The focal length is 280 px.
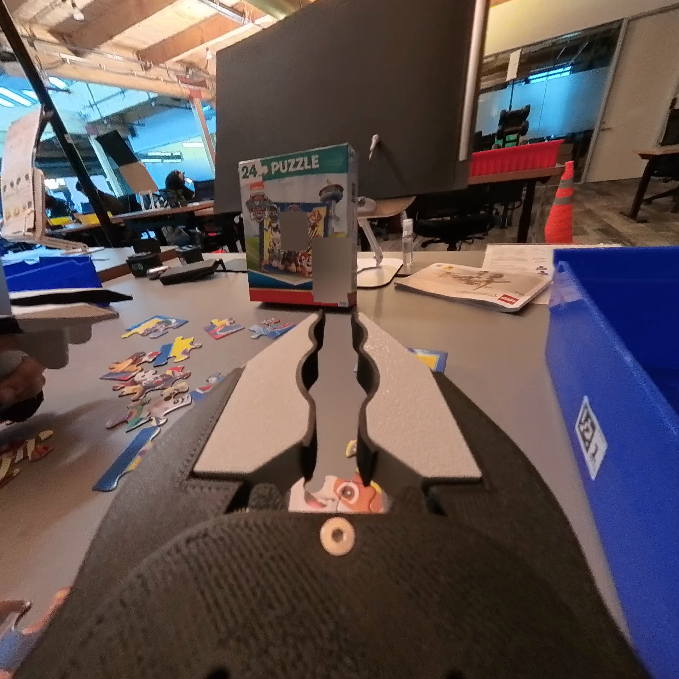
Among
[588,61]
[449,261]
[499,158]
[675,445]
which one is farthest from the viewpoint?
[588,61]

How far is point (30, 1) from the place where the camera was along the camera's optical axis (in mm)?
3586

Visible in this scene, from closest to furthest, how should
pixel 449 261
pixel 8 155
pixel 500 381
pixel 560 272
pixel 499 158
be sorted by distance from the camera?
pixel 560 272 → pixel 500 381 → pixel 449 261 → pixel 8 155 → pixel 499 158

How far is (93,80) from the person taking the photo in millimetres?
4897

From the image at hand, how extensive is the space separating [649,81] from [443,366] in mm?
7647

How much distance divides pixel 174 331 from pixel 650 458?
0.513m

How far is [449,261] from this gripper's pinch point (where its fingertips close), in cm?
50.4

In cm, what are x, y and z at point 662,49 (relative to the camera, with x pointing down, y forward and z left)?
(-441.1, 433.0, -491.1)

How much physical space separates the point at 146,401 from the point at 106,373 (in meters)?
0.113

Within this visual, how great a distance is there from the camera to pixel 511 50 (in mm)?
4495

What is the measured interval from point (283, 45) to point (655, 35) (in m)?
7.453

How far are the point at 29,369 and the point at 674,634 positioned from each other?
0.443m

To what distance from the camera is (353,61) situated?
16.02 inches

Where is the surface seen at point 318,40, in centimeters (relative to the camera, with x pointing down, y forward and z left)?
(-44.8, 42.7, 3.2)

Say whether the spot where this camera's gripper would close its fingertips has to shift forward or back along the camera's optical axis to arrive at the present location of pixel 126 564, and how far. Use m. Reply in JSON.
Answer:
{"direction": "back", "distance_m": 0.103}

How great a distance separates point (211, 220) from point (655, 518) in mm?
2851

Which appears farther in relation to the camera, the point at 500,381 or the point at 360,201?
the point at 360,201

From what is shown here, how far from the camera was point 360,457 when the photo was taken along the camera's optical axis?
79 mm

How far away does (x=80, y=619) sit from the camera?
0.044 metres

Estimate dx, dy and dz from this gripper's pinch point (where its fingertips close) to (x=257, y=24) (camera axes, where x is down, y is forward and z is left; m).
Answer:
(-4.899, 4.287, 1.282)

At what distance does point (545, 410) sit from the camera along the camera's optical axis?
0.747ft

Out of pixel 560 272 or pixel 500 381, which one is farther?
pixel 500 381

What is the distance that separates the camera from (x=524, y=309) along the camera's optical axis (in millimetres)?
371

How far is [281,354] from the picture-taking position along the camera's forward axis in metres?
0.101

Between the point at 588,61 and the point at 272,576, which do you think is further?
the point at 588,61

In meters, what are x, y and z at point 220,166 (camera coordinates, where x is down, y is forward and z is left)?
(-0.333, 0.547, 0.229)

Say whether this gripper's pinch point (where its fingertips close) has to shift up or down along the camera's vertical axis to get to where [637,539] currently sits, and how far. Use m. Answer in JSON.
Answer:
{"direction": "down", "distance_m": 0.094}
